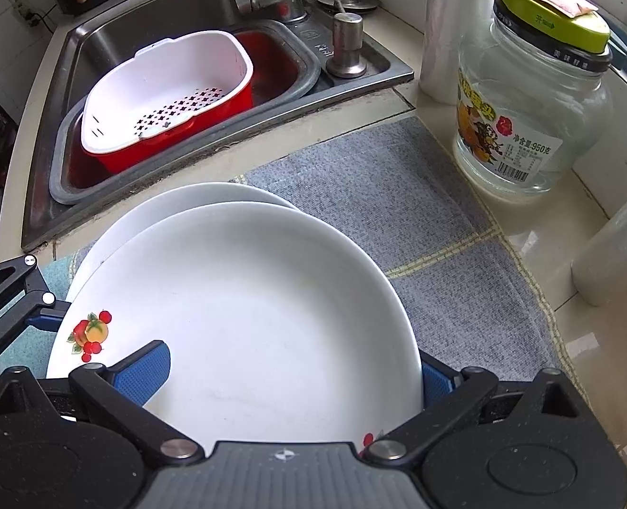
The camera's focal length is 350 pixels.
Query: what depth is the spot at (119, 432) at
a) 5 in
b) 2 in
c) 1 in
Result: b
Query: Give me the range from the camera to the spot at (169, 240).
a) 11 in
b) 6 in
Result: b
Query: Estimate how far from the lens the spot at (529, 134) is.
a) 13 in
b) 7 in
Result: b
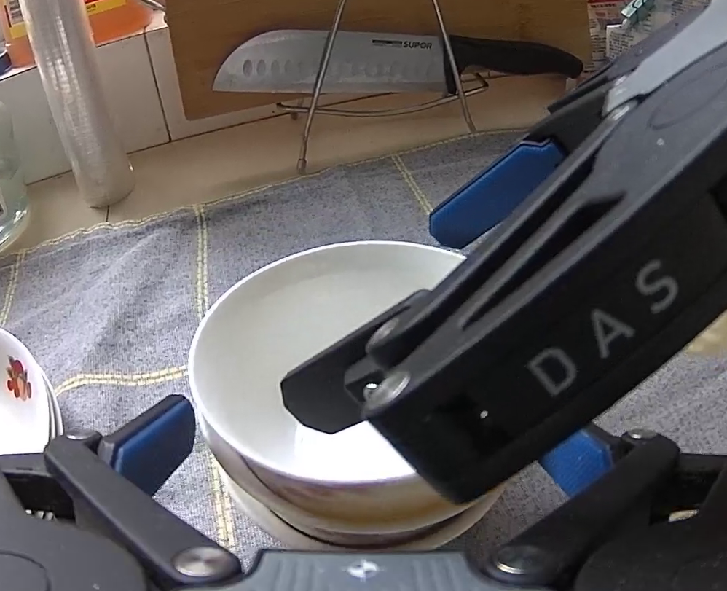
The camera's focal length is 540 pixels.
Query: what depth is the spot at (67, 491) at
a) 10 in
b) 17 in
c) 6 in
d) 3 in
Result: d
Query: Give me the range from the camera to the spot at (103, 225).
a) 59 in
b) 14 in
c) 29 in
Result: b
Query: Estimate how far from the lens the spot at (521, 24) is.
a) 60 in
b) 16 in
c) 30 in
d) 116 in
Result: b
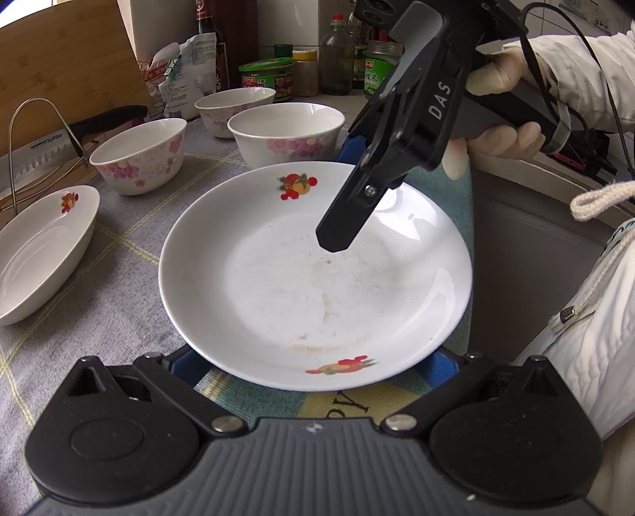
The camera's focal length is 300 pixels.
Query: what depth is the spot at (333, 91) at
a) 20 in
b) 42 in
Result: a
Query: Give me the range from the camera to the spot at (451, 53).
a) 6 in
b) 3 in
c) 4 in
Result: c
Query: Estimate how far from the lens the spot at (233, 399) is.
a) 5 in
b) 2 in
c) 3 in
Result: a
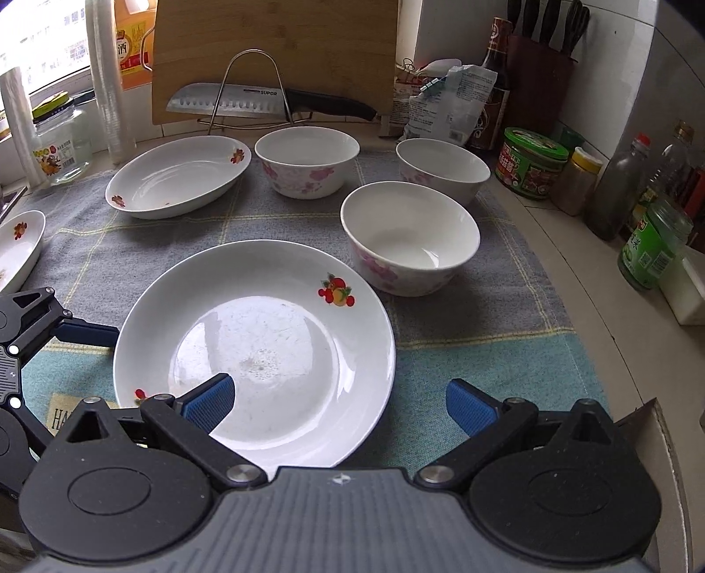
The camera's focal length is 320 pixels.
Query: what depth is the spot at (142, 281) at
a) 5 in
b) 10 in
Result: b
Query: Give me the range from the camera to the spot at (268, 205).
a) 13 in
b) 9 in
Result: a
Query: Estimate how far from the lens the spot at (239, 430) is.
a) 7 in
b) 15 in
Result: a
